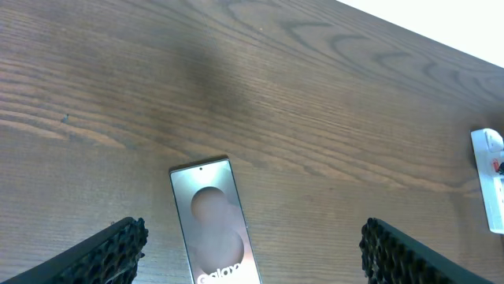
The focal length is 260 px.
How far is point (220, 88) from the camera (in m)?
0.36
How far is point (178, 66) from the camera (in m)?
0.35
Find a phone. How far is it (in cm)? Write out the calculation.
Position in the image: (223, 263)
Endpoints: (183, 233), (244, 218)
Apparent span = sqrt((244 - 183)**2 + (233 - 218)**2) = 63 px
Actual span ~ 7.5 cm
Distance = focal length * actual span / apparent span = 260 * 7.5 / 63 = 31.0 cm
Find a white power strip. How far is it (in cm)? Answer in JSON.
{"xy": [487, 139], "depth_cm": 51.3}
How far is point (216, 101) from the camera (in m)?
0.36
